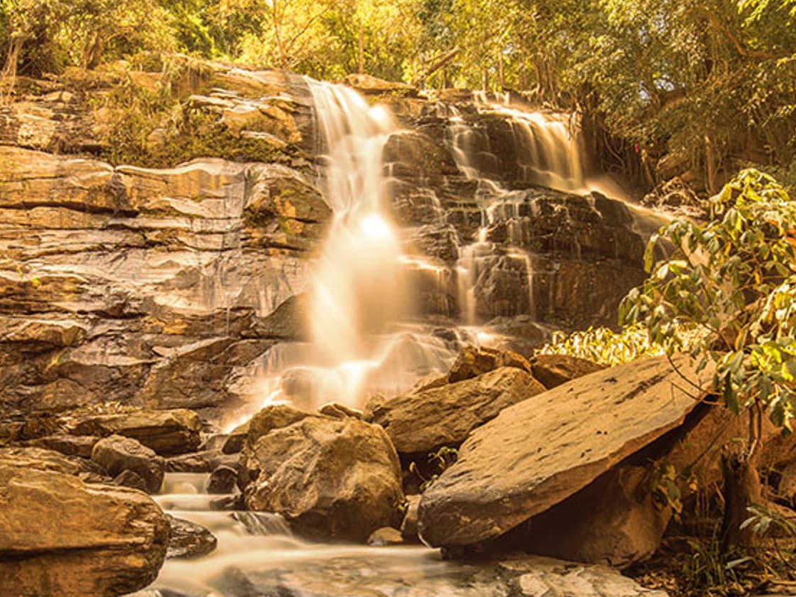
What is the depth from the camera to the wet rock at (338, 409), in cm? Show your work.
Edges: (318, 410), (364, 414)
True span parallel to the image plane ≈ 40.4 cm
Apparent span = sqrt((364 - 318)^2 + (414 - 410)^2) = 46 px
Focal length ≈ 790 px
Depth = focal length * true span / apparent span = 790 * 40.4 / 46 = 693.8 cm
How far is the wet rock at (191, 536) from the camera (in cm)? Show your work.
Edges: (168, 540), (218, 541)
True span parallel to the image plane ≈ 29.6 cm
Apparent span = sqrt((218 - 168)^2 + (541 - 540)^2) = 50 px
Depth = focal length * true span / apparent span = 790 * 29.6 / 50 = 467.7 cm
